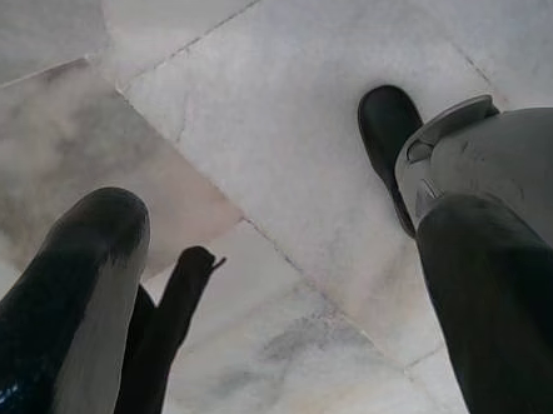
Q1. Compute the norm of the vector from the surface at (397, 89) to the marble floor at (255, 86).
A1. 16.2 cm

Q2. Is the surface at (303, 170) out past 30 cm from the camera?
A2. yes

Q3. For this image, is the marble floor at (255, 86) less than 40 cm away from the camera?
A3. no

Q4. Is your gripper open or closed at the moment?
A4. My gripper is open, with its dark fingers spread wide apart.

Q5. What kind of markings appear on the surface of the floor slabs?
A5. Soft, cloudy grey veining

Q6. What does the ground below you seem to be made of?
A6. It seems to be made of polished stone slabs, probably marble.

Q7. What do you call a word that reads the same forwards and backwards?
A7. A palindrome

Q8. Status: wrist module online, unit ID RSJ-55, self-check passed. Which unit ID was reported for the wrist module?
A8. RSJ-55

